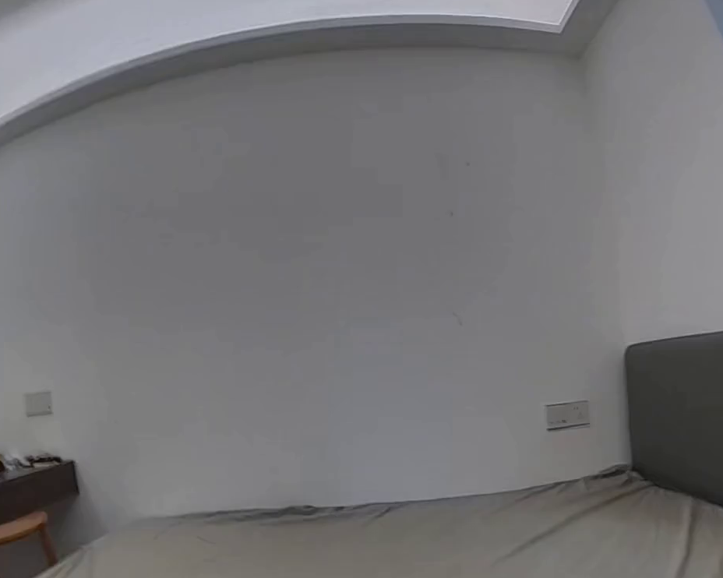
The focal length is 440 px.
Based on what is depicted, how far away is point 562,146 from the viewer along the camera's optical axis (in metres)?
1.687

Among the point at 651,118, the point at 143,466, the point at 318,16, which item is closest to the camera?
the point at 651,118

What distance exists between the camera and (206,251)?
167.7 cm

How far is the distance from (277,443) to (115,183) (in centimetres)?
131.6

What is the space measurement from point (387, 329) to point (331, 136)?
0.805 m

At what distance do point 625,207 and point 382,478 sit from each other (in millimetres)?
1379

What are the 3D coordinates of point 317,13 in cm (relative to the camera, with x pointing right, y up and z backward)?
(-24.5, 122.4, -177.2)

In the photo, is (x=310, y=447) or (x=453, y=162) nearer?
(x=310, y=447)

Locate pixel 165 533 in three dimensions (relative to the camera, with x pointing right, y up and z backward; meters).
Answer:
(-0.718, -0.783, -1.291)

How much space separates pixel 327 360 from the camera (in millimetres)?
1560

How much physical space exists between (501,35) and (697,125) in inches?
38.84

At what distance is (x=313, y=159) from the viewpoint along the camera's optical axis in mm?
1725

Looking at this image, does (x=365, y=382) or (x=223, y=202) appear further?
(x=223, y=202)

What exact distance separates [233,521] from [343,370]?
67.2 centimetres

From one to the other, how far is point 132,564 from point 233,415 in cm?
64.5

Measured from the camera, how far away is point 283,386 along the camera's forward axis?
5.091 ft

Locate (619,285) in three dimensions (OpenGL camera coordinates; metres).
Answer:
(0.999, 0.052, -1.548)

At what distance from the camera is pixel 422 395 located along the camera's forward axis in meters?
1.513

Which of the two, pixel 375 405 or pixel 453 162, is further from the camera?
pixel 453 162

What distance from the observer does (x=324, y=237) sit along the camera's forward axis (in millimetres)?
1653

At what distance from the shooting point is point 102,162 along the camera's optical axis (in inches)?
71.29

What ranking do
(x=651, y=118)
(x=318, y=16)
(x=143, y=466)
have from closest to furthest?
(x=651, y=118) < (x=143, y=466) < (x=318, y=16)

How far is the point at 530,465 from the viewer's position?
1434 millimetres
